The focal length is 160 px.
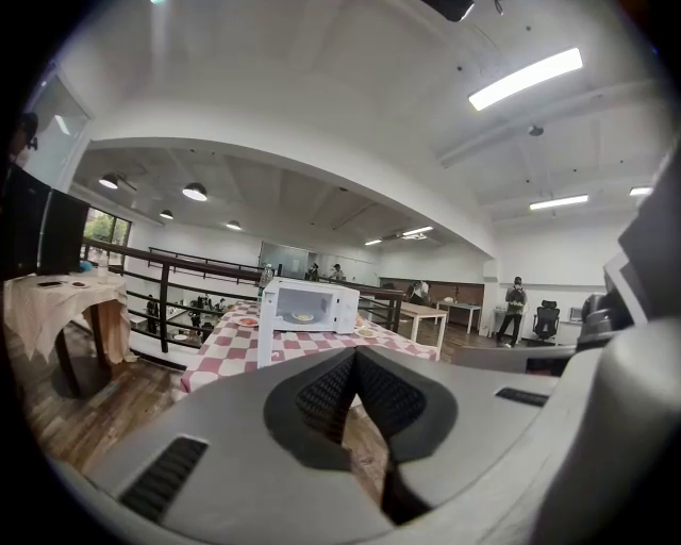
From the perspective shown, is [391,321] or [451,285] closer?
[391,321]

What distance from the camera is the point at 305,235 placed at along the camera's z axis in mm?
5215

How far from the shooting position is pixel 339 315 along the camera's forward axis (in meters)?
0.81

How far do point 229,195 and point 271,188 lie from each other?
1504mm

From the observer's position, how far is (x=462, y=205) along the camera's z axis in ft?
8.84

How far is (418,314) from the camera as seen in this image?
201.9 cm

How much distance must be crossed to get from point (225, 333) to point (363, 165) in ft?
6.63

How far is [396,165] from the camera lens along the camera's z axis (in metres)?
1.95

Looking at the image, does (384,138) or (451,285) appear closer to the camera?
(384,138)

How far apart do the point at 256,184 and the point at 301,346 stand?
165.02 inches

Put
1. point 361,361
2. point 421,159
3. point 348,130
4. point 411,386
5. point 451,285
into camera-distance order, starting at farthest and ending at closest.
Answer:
point 451,285
point 421,159
point 348,130
point 361,361
point 411,386

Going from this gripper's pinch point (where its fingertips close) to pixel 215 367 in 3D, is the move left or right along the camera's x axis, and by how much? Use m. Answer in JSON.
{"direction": "left", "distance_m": 0.384}

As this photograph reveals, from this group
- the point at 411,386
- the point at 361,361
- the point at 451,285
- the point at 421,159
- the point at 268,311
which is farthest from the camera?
the point at 451,285

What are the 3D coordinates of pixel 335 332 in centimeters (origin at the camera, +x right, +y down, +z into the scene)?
(-7.7, 36.2, 83.5)

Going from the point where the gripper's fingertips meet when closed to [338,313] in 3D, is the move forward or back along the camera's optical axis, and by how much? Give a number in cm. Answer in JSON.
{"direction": "forward", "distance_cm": 70.2}

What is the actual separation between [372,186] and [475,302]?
4526mm

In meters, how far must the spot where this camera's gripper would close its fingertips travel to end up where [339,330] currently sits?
0.76

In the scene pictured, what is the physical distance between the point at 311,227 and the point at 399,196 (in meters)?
3.88

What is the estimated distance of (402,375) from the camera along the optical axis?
0.07m

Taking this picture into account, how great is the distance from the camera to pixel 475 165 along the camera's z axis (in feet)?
6.91

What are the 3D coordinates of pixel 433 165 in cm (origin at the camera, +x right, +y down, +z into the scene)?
(144.4, -174.9, 231.3)

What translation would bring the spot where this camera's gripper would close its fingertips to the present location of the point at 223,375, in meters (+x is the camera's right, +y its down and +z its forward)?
(-0.343, 0.236, 0.201)

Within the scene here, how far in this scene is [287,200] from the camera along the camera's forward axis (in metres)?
4.06

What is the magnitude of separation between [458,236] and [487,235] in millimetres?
1517

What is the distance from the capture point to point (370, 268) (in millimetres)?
5629

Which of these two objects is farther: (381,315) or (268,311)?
(381,315)

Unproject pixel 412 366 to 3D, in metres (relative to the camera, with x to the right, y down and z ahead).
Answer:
(0.032, 0.052, 0.072)
